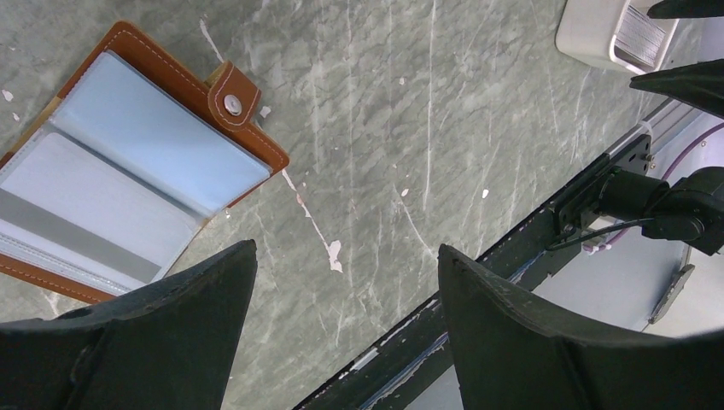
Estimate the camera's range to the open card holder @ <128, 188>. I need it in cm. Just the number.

20.5

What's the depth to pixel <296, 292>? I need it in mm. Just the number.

308

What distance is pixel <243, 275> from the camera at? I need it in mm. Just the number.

133

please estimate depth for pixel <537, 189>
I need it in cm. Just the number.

43.2

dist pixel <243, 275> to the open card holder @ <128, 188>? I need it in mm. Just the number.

119

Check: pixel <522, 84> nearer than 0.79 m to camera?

Yes

